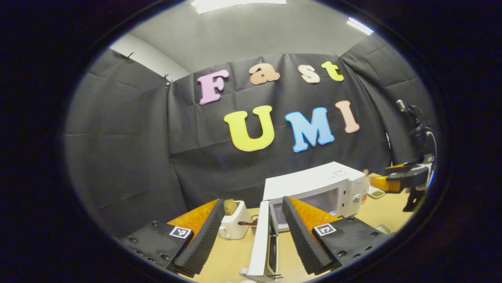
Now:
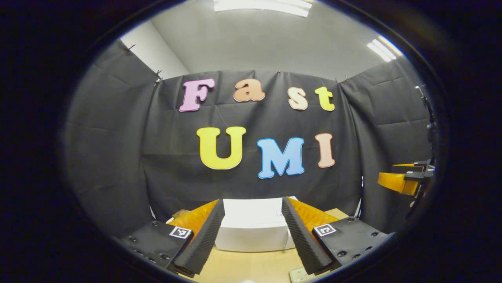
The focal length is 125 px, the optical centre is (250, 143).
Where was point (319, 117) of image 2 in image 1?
[333, 87]
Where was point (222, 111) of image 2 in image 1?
[244, 95]
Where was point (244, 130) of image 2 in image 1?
[270, 108]
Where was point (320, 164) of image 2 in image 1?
[346, 130]
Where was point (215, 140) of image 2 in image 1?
[245, 123]
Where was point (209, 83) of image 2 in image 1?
[223, 74]
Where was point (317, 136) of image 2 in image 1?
[336, 104]
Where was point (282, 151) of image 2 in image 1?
[310, 122]
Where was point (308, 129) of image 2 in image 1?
[326, 98]
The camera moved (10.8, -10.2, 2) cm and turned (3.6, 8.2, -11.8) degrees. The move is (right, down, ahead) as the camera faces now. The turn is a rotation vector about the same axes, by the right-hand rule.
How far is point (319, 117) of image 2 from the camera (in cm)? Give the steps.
In image 1: (333, 87)
Lens distortion: too large to triangulate
Depth ≈ 97.7 cm
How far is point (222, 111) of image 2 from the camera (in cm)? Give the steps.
In image 1: (244, 95)
Lens distortion: too large to triangulate
Depth ≈ 90.2 cm
